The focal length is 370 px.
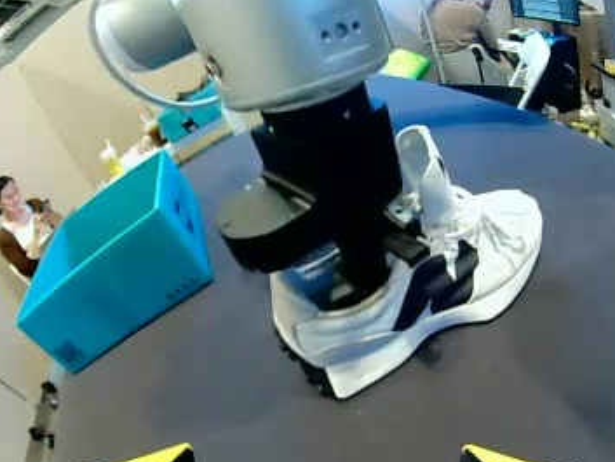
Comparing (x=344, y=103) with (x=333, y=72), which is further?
(x=344, y=103)

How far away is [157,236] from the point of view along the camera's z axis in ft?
1.498

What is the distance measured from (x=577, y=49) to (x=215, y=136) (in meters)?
2.481

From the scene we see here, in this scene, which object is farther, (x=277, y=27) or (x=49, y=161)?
(x=49, y=161)

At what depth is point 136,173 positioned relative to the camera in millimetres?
749

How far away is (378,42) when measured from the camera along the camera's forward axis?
0.544 ft

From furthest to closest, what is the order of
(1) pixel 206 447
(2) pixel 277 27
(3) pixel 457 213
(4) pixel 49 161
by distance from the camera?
1. (4) pixel 49 161
2. (1) pixel 206 447
3. (3) pixel 457 213
4. (2) pixel 277 27

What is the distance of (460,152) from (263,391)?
0.460 metres

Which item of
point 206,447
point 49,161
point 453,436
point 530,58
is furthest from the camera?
point 49,161

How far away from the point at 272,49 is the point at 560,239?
1.174 ft

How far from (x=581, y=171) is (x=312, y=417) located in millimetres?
480

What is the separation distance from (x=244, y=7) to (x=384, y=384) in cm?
29.4

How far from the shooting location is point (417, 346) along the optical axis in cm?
30.0

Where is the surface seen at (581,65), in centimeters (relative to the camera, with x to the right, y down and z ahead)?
(192.1, -136.9, 196.7)

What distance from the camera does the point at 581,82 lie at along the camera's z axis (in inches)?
78.94

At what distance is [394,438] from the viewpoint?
251 millimetres

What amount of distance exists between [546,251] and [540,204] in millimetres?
87

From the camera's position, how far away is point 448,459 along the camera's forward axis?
0.721 ft

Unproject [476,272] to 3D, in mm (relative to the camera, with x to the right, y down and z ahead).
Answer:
(144, 31, 291)

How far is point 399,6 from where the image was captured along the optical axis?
6.590ft

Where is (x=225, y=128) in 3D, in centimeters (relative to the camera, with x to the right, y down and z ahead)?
(-40.4, -52.3, 176.3)

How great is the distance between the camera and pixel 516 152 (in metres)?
0.499

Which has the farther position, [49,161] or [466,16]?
[49,161]
